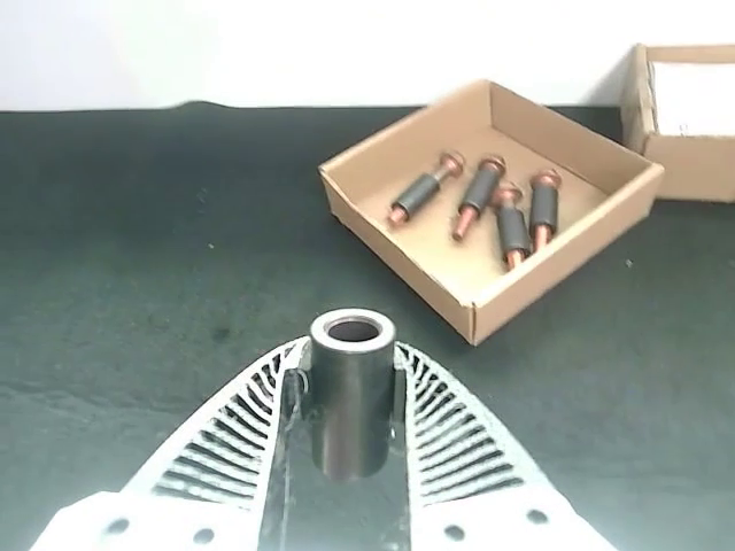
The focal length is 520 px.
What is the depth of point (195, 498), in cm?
8.1
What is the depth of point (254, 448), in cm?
9.3
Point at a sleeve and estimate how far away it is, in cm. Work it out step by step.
Location: (350, 397)
Edge pixels: (349, 480), (353, 309)
Apparent size = √((353 − 349)² + (480 − 309)²) = 171 px
True size ≈ 4.3 cm
Depth = focal length × true size / apparent size = 520 × 4.3 / 171 = 13.1 cm
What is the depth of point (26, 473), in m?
0.291
